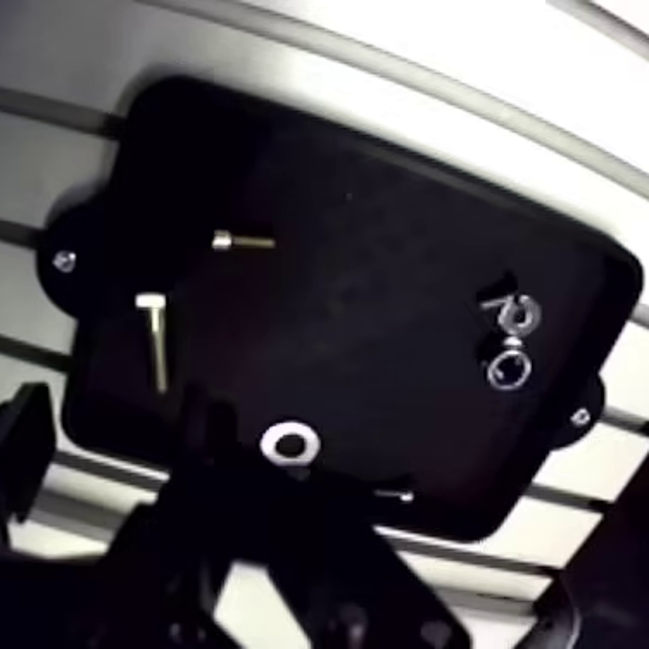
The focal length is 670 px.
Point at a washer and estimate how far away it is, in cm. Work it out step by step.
Location: (287, 444)
Edges: (259, 444), (320, 444)
Size in pixels = 320 - 259 = 61 px
Real size ≈ 2.5 cm
Distance from the camera = focal length * real size / size in pixels = 670 * 2.5 / 61 = 27.5 cm
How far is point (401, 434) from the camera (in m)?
0.27
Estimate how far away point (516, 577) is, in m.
0.32
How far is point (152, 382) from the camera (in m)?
0.26
